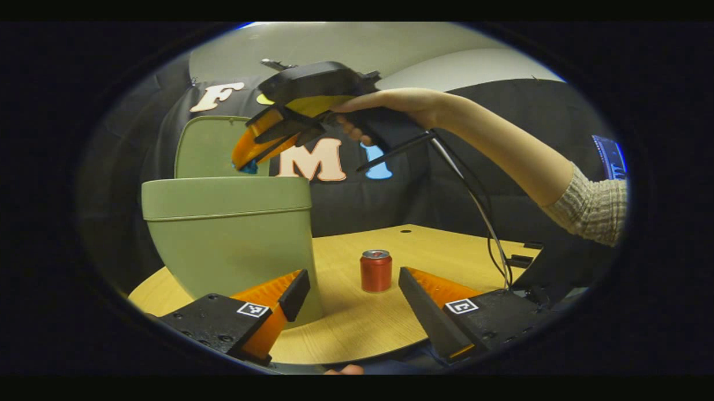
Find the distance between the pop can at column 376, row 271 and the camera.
Roughly 33.2 centimeters from the viewpoint.
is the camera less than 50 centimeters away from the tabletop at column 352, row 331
Yes.
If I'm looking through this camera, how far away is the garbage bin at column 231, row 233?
15.6 centimeters or so.
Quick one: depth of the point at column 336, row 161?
I'd estimate 96.8 centimeters.
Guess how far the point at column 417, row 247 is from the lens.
66.9 centimeters.
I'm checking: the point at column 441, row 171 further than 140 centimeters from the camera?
No.
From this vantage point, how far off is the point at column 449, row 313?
I'd say 6.5 centimeters.
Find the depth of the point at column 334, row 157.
It's about 96.4 centimeters away.
